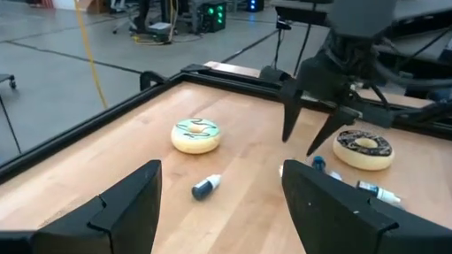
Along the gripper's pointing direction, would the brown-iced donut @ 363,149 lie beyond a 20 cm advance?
Yes
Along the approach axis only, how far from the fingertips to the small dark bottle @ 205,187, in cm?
22 cm
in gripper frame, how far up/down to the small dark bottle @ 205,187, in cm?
Down 15 cm
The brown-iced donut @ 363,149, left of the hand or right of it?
Right
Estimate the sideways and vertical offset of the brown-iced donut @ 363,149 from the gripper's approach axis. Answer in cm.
Right 24 cm; down 13 cm
